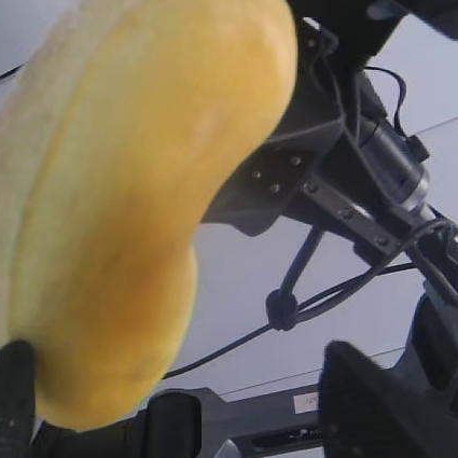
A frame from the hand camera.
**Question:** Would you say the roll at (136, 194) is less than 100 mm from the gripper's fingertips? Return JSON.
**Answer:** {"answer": true}

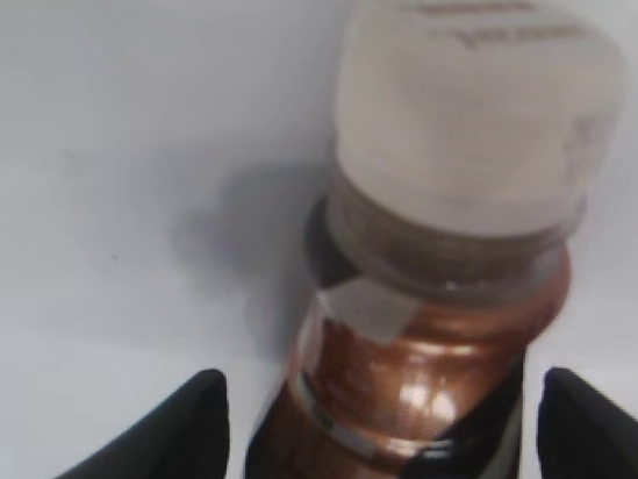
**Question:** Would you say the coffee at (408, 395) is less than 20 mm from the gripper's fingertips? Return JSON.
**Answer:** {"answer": false}

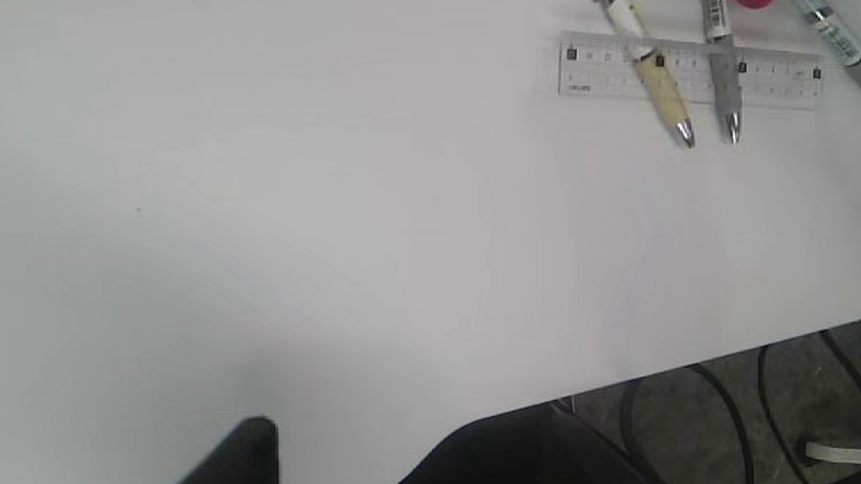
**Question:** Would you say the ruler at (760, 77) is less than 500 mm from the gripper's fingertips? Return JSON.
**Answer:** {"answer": true}

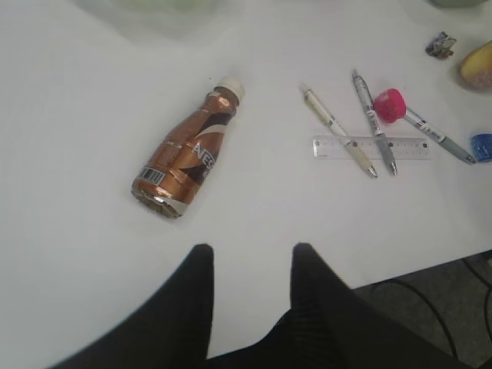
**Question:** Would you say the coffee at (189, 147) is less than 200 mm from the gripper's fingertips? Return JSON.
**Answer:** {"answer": false}

